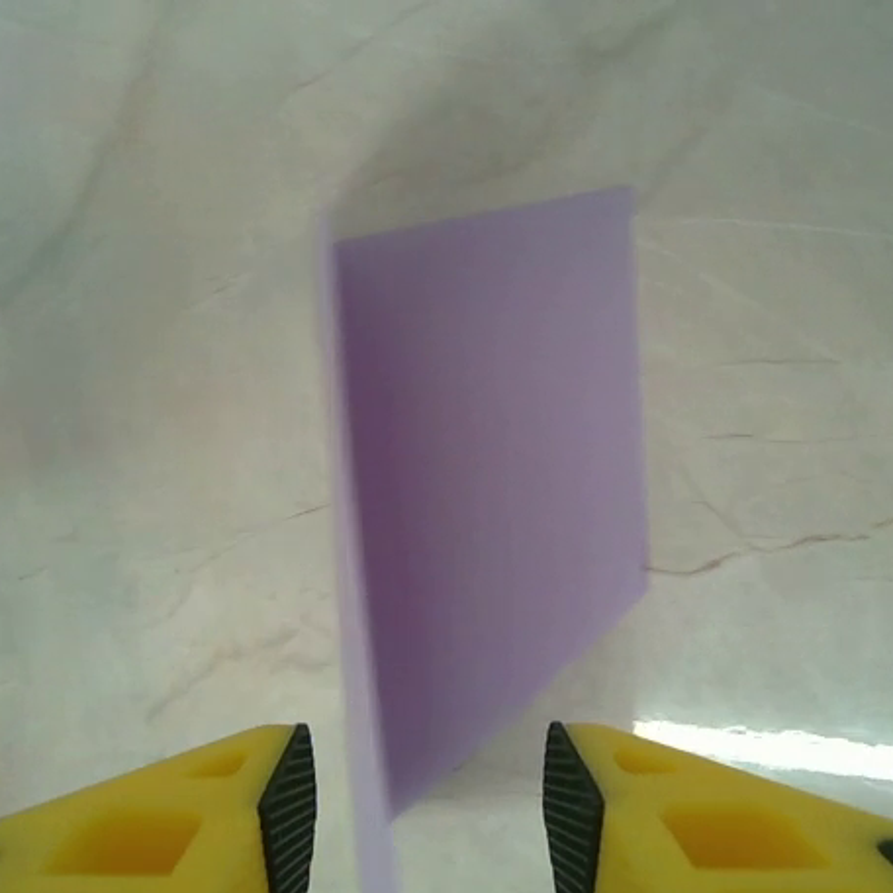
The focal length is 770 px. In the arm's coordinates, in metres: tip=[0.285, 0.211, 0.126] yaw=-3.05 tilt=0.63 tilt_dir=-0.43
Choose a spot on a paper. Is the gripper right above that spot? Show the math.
Paper: at (488, 459)
Spot straight below the gripper: (680, 549)
Error right in the picture: about -0.053 m
Error up in the picture: about 0.020 m
Picture right, in the arm's axes = (cos(yaw), sin(yaw)) = (cos(-3.05), sin(-3.05)) = (-0.996, -0.091)
Picture up, in the arm's axes = (-sin(yaw), cos(yaw)) = (0.091, -0.996)
Move = error right * picture right + error up * picture up = -0.053 * (-0.996, -0.091) + 0.020 * (0.091, -0.996) = (0.055, -0.015) m
Target = tip + move = (0.285, 0.211) + (0.055, -0.015) = (0.340, 0.196) m
Length of the move = sqrt(0.055^2 + (-0.015)^2) = 0.057 m
Lined up (within 0.02 m)? 0.057 >= 0.02, so no
